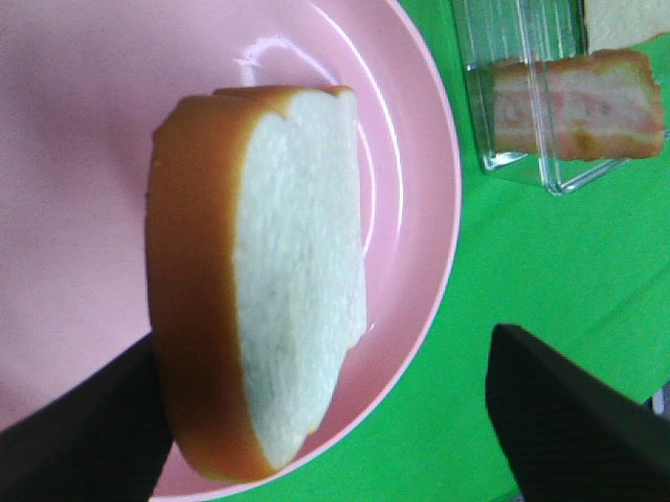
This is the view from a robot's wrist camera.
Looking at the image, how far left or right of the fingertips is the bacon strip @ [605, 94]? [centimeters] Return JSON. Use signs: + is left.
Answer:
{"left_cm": -10.8}
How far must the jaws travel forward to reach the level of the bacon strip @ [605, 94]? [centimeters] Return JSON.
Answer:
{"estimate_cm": 10.6}
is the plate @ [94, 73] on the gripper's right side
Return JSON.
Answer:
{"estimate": false}
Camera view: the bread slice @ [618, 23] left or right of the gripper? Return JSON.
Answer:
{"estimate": "right"}
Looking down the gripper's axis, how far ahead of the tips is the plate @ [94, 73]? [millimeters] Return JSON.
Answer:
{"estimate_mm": 78}
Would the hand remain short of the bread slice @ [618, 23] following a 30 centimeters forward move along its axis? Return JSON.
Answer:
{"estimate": false}
